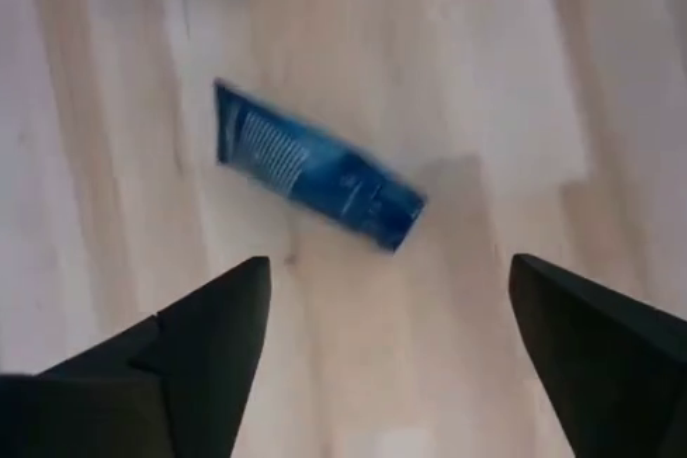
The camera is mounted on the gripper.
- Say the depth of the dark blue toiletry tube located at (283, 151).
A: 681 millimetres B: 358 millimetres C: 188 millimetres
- C
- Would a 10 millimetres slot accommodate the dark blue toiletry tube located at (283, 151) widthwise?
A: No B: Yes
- A
